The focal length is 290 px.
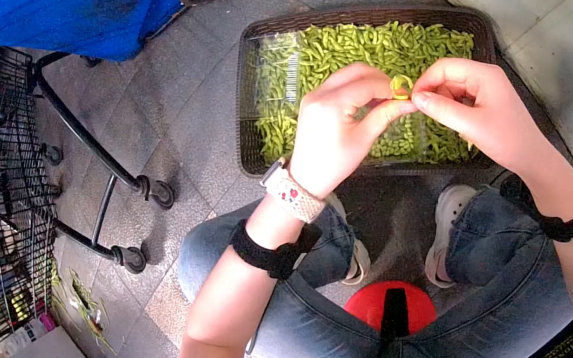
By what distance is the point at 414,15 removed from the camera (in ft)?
1.940

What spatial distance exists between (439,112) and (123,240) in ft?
4.019

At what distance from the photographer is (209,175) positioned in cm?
85.3

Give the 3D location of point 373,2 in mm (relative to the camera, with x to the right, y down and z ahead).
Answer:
(209, -503, 672)

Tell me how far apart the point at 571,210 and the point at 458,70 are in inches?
5.85

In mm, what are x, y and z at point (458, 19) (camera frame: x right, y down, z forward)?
(405, -427, 554)

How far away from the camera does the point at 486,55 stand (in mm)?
557

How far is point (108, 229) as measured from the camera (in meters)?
1.093

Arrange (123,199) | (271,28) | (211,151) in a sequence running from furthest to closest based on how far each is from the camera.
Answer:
(123,199) > (211,151) > (271,28)

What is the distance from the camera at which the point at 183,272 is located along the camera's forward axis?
31.6cm

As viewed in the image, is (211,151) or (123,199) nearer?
(211,151)

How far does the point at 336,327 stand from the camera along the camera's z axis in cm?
37.6

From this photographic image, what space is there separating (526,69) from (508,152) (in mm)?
638

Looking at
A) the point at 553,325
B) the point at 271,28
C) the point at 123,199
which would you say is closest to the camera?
the point at 553,325

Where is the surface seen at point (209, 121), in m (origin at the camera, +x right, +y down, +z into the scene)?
(-0.240, -0.175, 0.846)

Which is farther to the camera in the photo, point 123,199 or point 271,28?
point 123,199

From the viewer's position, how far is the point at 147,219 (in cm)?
97.3

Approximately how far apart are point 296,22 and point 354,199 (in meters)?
0.477

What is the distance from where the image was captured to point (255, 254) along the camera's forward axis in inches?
9.66

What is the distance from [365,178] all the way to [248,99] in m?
0.354

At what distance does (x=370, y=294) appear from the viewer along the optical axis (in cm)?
71.4

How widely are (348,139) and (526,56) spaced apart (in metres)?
0.661
